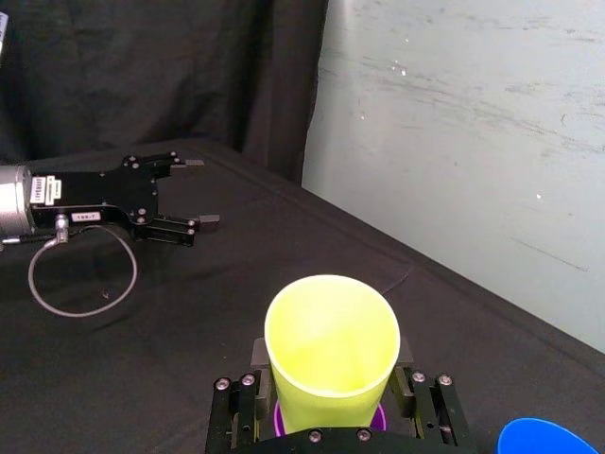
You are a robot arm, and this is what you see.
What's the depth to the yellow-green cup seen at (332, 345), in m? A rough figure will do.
0.19 m
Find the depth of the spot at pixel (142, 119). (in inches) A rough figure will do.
29 in
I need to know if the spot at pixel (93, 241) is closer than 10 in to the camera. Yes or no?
no
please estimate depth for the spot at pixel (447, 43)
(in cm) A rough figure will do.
66 cm
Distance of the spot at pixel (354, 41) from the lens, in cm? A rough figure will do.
80 cm
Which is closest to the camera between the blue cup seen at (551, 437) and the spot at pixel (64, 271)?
the blue cup seen at (551, 437)
